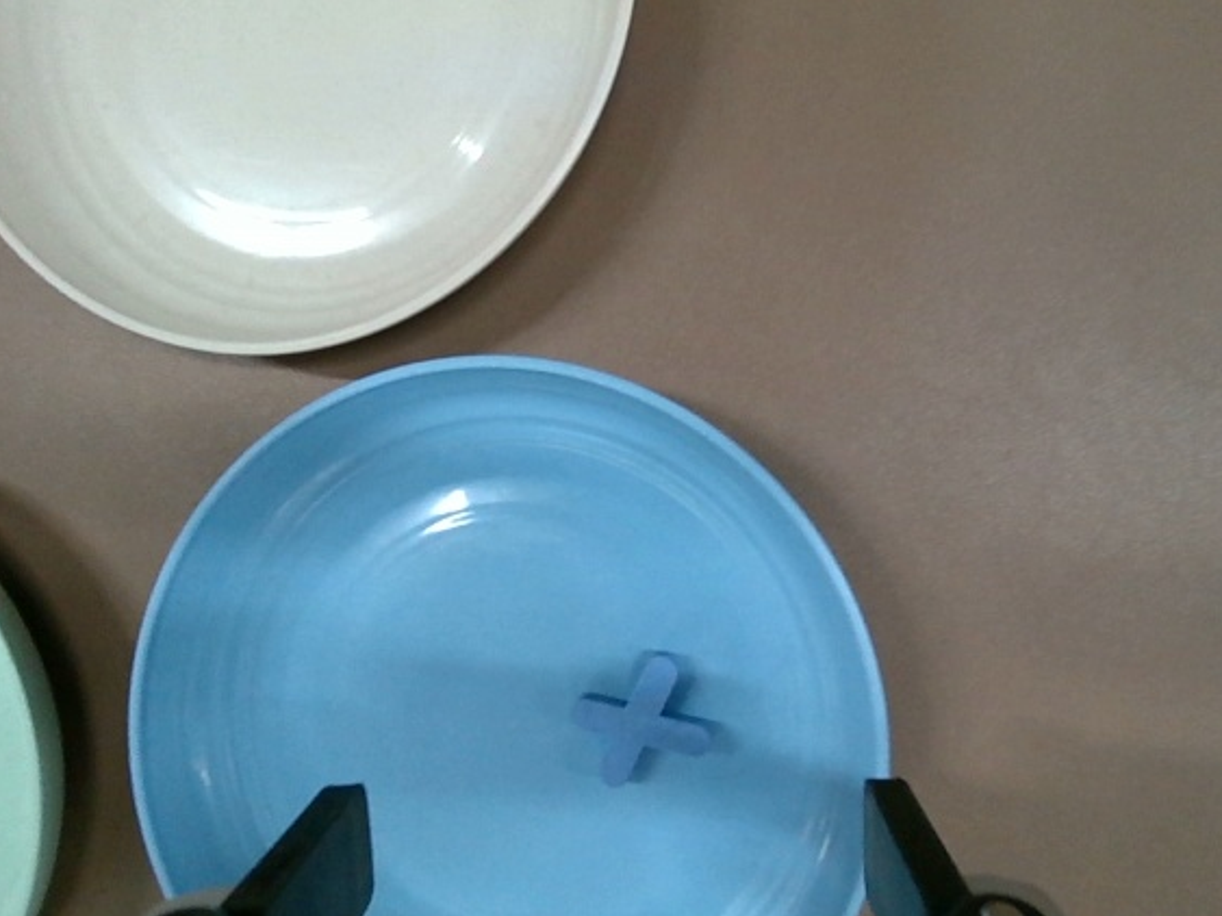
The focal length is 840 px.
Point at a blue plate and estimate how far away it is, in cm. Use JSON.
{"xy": [491, 591], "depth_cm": 23.4}
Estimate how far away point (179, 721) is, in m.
0.23
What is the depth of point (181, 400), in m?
0.25
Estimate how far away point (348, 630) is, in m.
0.24
